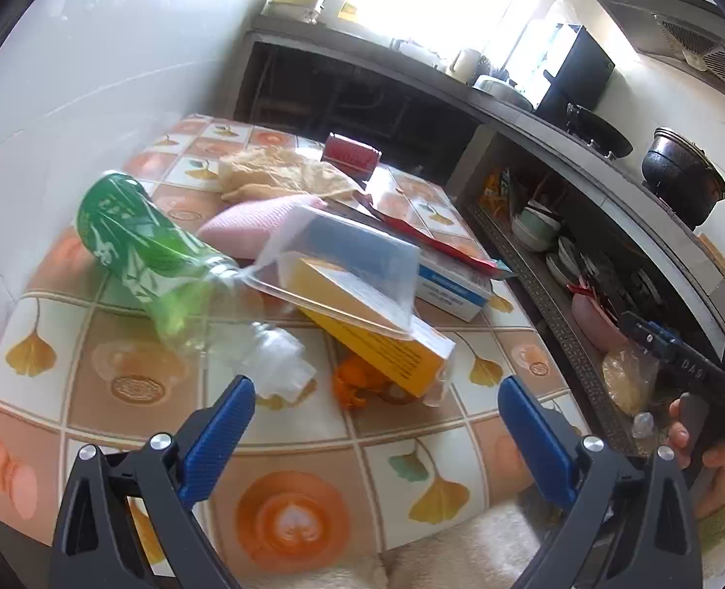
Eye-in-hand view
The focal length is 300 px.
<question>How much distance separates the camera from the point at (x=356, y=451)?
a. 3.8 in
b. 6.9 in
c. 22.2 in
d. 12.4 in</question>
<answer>b</answer>
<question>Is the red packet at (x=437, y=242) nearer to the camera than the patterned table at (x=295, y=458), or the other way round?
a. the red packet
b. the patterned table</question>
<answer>b</answer>
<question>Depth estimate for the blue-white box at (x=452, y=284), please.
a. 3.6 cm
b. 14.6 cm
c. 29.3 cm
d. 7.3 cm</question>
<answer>c</answer>
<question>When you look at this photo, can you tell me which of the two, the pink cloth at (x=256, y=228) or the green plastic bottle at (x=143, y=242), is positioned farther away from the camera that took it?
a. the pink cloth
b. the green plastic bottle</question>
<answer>a</answer>
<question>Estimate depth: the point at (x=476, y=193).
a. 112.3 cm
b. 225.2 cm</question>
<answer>a</answer>
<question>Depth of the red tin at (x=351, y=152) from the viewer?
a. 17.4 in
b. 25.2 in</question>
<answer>a</answer>
